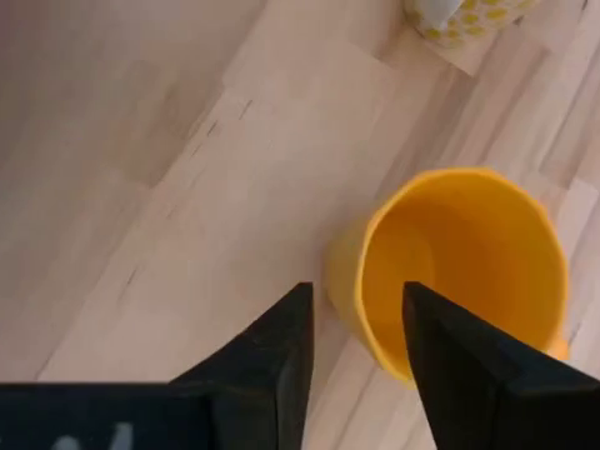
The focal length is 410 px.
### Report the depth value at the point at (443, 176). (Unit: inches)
About 6.0 in from the camera.

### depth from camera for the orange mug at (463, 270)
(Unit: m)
I'd estimate 0.219 m.

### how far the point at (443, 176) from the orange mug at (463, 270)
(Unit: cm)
That's roughly 8.7 cm.

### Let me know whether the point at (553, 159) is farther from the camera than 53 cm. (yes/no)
No

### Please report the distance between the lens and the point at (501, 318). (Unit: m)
I'd estimate 0.180 m.

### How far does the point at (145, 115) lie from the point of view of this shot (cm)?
It's 23.2 cm away.

